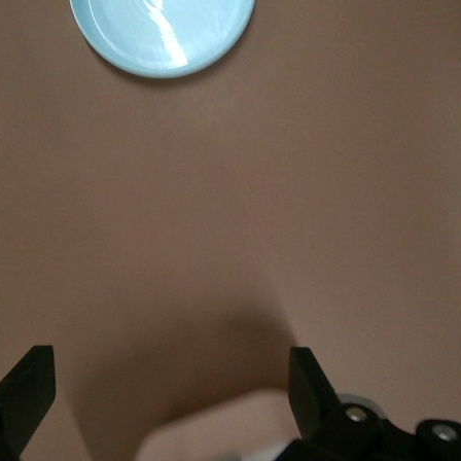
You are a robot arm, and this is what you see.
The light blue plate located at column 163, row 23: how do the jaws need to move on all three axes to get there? I'd say 0.024 metres to the left, 0.239 metres up and 0.262 metres forward.
